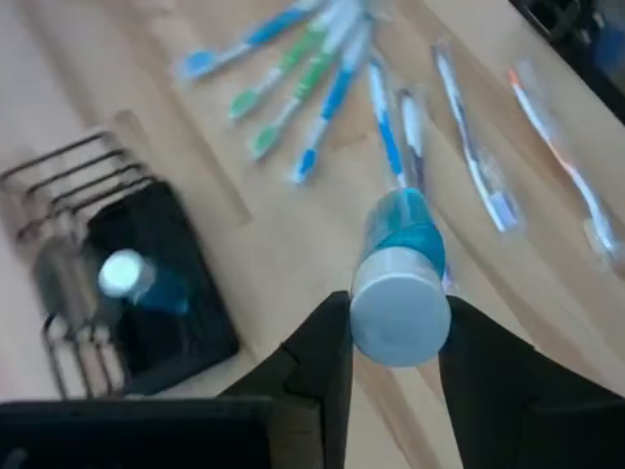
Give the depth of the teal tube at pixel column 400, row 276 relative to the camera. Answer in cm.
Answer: about 8.6 cm
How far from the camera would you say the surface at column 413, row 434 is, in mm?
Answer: about 338 mm
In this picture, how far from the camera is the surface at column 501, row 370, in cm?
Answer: about 6.4 cm
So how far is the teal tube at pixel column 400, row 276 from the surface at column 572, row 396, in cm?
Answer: about 3.9 cm
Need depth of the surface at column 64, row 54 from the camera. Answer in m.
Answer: about 0.420 m
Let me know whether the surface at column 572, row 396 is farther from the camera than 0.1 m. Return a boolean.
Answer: false
